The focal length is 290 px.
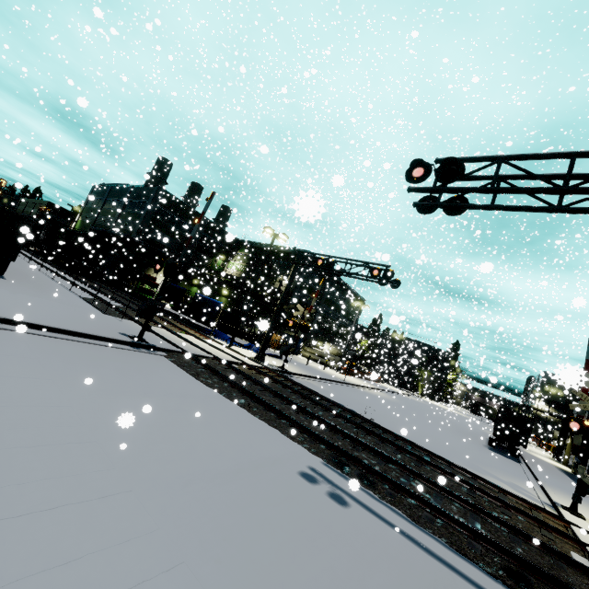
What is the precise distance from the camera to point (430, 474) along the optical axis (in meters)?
10.8

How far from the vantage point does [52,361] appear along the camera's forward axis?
796 centimetres

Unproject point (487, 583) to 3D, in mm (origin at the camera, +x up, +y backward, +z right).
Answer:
(-5411, -5523, 3616)

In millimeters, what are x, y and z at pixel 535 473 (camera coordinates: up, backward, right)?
(-11463, -18859, 15412)

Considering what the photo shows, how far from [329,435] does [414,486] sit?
3031 mm

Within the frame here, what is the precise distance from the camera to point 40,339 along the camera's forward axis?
30.5ft

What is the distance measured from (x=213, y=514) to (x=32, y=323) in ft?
30.6

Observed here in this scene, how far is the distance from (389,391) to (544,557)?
38.8 meters

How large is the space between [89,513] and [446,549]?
676 centimetres

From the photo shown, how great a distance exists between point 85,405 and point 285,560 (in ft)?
16.6

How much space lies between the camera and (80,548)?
3207 millimetres

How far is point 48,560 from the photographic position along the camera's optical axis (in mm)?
2979

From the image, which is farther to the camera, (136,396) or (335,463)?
(335,463)

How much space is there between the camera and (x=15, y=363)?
695cm

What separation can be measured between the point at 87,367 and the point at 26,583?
22.1 feet

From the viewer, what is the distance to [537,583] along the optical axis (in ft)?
19.5

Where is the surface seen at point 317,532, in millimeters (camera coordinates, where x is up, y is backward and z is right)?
(-4102, -5078, 405)

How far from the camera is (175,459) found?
5594mm

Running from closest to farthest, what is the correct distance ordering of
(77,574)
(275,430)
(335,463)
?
(77,574) → (335,463) → (275,430)

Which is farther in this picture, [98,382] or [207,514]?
[98,382]

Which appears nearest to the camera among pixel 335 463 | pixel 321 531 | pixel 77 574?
pixel 77 574

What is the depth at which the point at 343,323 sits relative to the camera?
57969 mm

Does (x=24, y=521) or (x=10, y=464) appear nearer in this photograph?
(x=24, y=521)
